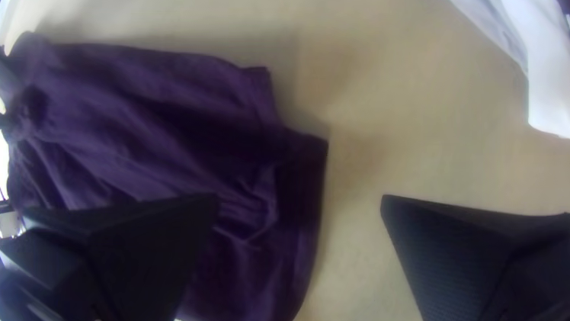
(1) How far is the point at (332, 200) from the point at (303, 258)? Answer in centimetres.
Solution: Best guess: 5.8 centimetres.
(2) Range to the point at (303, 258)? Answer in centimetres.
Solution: It's roughly 21.6 centimetres from the lens.
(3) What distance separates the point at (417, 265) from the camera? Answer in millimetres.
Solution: It's about 77 millimetres away.
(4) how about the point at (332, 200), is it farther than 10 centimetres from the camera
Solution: Yes
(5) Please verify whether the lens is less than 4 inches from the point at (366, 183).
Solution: No
